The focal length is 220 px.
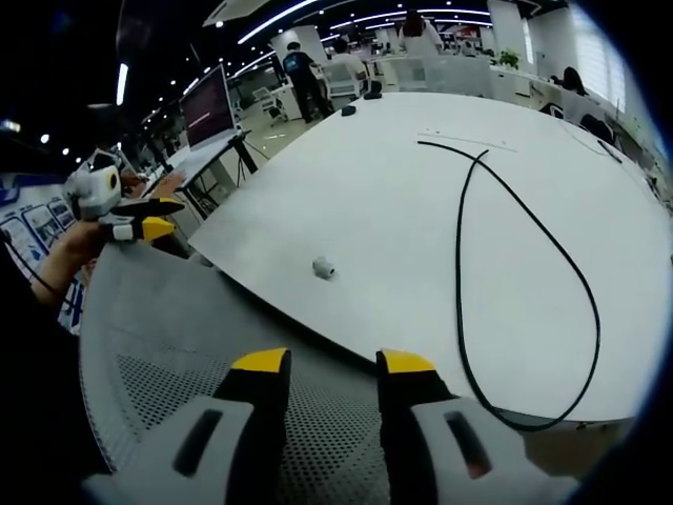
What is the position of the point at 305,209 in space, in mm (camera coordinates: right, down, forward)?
(-63, -91, 433)

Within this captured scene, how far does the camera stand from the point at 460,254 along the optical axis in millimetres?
273

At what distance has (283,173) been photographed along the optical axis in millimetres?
574

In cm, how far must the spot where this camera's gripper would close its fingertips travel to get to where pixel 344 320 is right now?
14.3

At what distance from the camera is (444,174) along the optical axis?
0.39 meters

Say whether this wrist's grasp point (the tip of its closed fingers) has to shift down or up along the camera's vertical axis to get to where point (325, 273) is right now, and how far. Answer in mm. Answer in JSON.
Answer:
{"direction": "up", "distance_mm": 37}

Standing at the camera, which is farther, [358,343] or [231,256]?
[231,256]

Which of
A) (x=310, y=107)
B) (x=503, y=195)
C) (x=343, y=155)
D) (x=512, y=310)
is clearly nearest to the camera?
(x=512, y=310)

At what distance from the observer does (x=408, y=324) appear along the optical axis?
240mm

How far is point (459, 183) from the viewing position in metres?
0.36

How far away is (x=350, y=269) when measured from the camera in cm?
31.2

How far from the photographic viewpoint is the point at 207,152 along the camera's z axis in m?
0.55

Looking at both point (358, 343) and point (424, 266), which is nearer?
point (358, 343)

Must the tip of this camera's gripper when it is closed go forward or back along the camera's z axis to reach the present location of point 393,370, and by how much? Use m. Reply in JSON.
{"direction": "back", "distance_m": 0.039}

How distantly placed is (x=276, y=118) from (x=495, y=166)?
4.92 m

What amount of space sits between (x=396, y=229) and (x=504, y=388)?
0.27 m

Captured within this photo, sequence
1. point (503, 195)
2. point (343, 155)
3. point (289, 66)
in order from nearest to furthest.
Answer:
point (503, 195)
point (343, 155)
point (289, 66)

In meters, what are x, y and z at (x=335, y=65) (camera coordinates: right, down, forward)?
(-0.014, -2.352, 2.006)

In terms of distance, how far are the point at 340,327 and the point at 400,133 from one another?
0.56 metres

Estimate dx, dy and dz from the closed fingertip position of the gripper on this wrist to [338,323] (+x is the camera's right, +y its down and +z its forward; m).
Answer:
(-0.003, 0.022, 0.142)

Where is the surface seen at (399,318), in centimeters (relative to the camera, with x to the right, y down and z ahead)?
(7.3, 7.4, 24.8)

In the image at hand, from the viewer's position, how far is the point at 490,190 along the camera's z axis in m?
0.33

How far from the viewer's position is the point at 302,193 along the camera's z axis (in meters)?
0.48

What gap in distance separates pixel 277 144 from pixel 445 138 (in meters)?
3.15

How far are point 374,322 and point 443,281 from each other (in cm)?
10.1

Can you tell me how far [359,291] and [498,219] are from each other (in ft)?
0.83

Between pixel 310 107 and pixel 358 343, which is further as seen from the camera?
pixel 310 107
